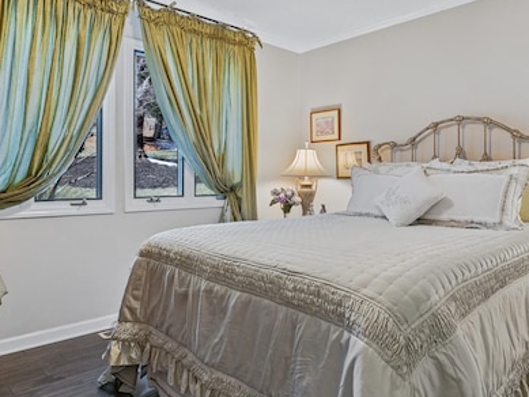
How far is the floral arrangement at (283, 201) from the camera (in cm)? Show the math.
Endpoints: (269, 201), (300, 201)
Real size ≈ 30.3 cm
Size in the image = 300 − 269 = 31 px
Focal length ≈ 410 px
Depth = focal length × real size / size in the image = 410 × 30.3 / 31 = 400.7 cm
